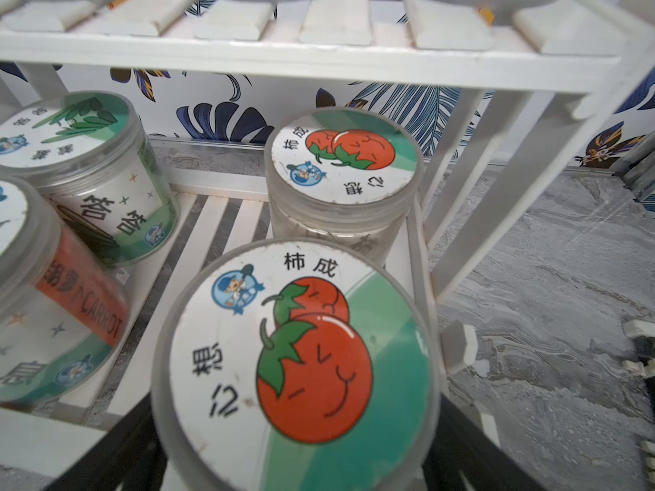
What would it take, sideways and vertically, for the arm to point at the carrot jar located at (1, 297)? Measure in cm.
11.9 cm to the left and 1.9 cm up.
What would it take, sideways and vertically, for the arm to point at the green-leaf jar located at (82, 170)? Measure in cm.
11.8 cm to the left and 5.2 cm up.
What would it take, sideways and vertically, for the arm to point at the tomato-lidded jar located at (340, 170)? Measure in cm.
2.0 cm to the right and 5.6 cm up.
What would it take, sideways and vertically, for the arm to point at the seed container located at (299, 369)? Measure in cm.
0.0 cm to the right and 3.3 cm up.
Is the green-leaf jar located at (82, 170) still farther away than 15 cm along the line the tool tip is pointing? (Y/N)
N
